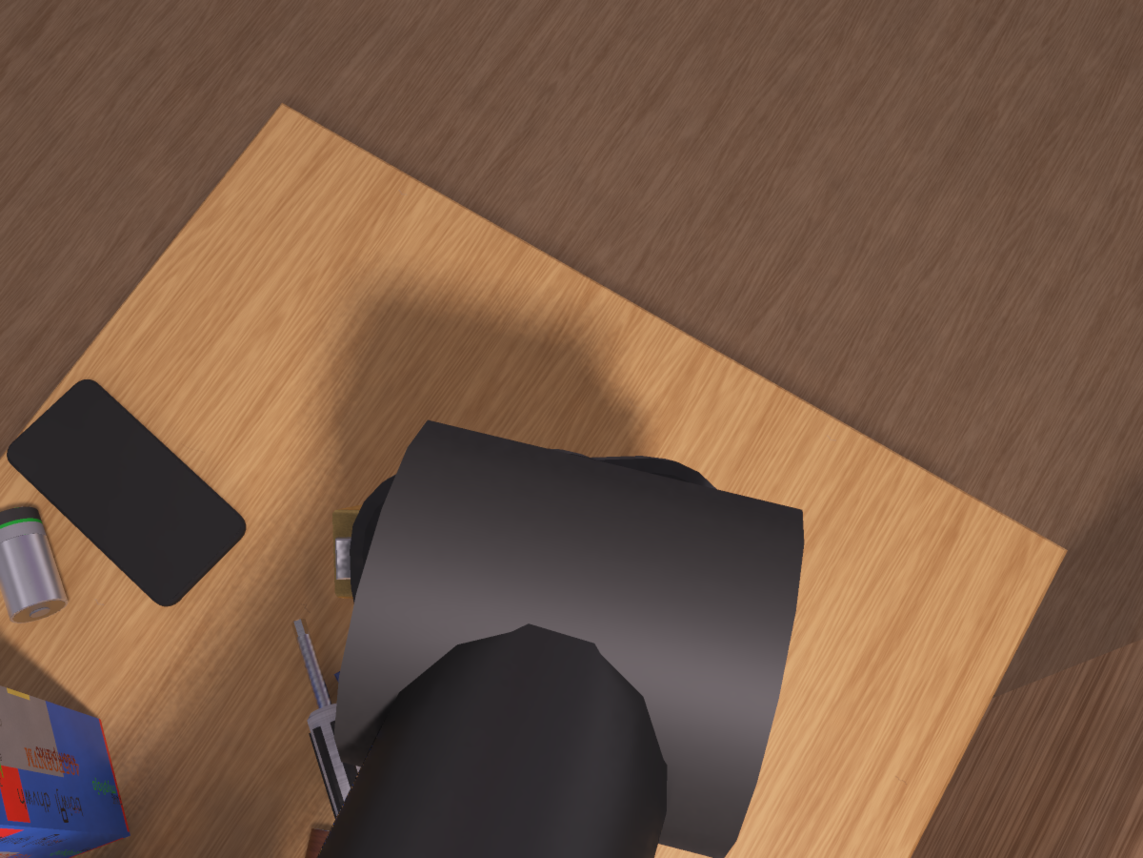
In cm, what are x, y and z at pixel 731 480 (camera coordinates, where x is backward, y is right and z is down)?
(-82.9, 9.9, 3.2)

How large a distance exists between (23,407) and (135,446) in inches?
44.38

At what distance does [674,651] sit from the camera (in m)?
0.212

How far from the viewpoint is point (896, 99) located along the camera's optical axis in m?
2.010

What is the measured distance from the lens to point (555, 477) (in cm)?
22.9

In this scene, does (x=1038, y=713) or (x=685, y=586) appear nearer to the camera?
(x=685, y=586)

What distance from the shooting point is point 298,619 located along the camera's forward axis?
0.782 metres

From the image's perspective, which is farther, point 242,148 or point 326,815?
point 242,148

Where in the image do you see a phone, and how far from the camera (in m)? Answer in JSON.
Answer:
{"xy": [127, 492], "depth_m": 0.813}

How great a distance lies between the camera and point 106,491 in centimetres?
81.3

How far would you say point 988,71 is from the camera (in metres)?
2.028

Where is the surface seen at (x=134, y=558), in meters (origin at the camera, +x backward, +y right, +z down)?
(-0.800, -0.263, 0.078)

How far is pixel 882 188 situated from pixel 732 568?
1.836 meters

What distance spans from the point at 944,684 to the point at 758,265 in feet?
3.920

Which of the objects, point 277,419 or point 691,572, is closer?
point 691,572

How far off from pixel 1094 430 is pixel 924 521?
45.10 inches

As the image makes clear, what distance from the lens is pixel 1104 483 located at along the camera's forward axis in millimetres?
1823

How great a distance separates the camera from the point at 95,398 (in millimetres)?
832
